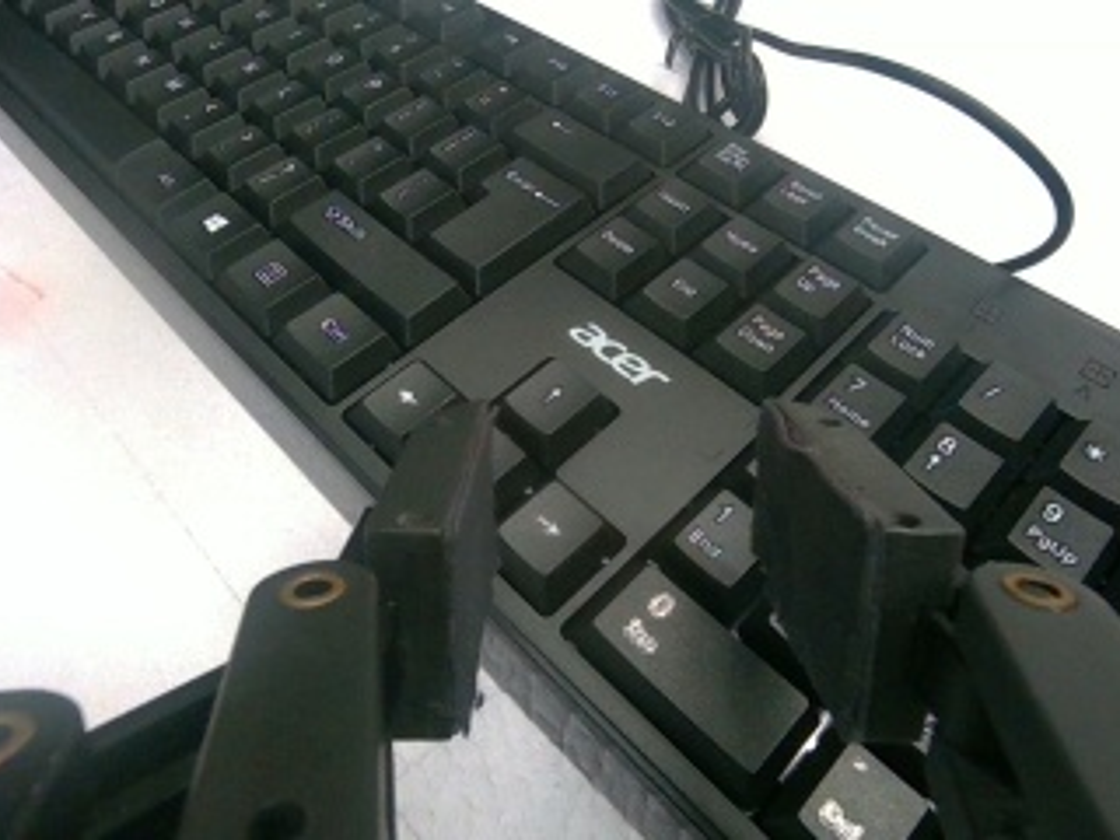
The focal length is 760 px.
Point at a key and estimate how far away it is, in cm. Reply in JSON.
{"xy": [680, 666], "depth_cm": 11.3}
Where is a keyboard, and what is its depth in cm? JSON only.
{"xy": [449, 222], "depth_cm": 17.0}
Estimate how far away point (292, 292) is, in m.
0.160
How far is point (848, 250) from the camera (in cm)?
16.2
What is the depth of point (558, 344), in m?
0.154
